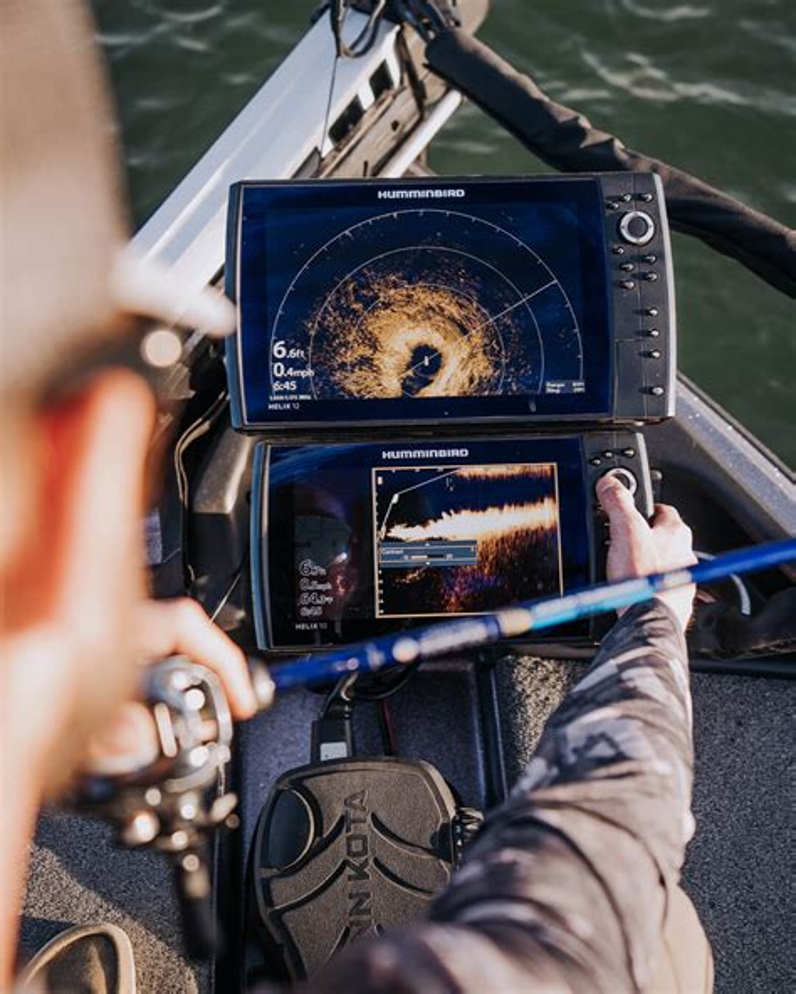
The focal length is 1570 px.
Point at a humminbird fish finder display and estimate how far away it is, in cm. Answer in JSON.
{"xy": [449, 301], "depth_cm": 123.9}
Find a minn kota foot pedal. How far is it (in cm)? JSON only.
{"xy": [350, 855], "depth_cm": 123.8}
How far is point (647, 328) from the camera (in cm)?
123.3
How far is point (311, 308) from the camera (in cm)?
123.5
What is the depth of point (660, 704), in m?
1.029
